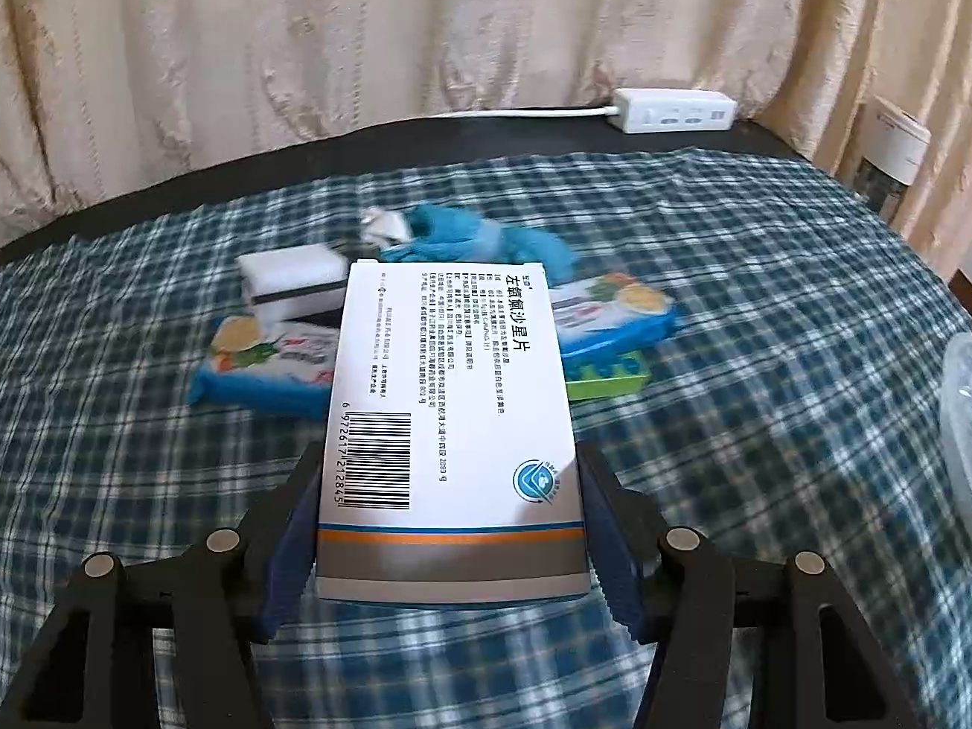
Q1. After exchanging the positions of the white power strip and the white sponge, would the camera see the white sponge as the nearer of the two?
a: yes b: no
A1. b

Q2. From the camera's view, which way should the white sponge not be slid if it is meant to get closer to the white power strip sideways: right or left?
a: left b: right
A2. a

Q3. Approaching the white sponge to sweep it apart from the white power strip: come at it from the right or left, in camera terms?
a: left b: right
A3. b

